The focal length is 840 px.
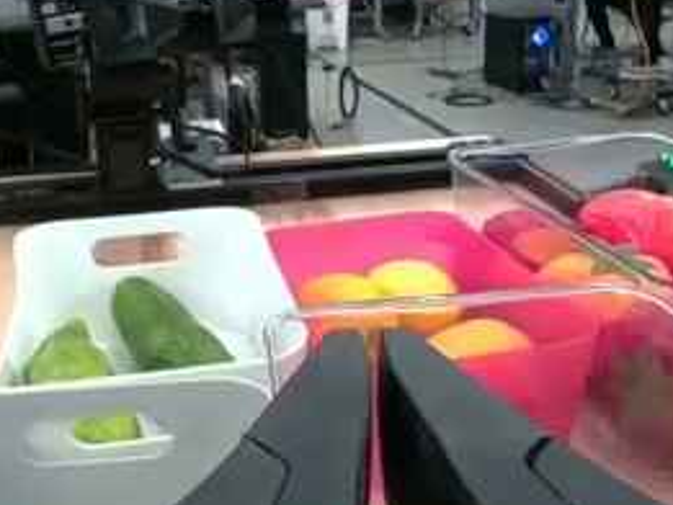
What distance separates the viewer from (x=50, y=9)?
0.528m

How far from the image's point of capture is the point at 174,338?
15.92 inches

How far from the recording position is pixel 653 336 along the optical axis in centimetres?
37.7

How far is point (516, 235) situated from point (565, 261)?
5.1 cm

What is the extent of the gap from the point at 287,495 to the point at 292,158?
0.880m

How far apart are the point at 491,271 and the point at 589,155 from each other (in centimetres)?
11.9

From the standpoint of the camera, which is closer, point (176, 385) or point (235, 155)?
point (176, 385)

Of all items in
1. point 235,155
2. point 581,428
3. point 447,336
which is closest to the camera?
point 447,336

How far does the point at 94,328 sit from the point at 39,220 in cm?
32.2

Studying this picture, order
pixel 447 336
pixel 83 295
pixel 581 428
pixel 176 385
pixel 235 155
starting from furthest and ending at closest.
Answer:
pixel 235 155 → pixel 83 295 → pixel 581 428 → pixel 447 336 → pixel 176 385

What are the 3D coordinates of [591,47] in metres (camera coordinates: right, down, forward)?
(1.366, -1.110, 4.563)

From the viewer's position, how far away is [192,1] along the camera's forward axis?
1.831 feet

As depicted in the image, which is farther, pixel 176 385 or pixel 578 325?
pixel 578 325

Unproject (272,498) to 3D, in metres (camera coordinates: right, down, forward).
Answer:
(-0.005, 0.019, 0.065)

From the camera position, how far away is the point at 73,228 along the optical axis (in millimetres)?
483

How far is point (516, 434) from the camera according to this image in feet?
0.252

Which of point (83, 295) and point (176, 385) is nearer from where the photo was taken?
point (176, 385)

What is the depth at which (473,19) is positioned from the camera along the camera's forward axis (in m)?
4.846

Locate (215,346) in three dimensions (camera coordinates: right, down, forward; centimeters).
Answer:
(-5.8, 4.4, 39.6)

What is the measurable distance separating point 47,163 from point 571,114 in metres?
3.286

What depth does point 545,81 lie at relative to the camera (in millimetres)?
4370

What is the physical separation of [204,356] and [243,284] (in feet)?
0.363

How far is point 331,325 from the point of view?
0.348 metres
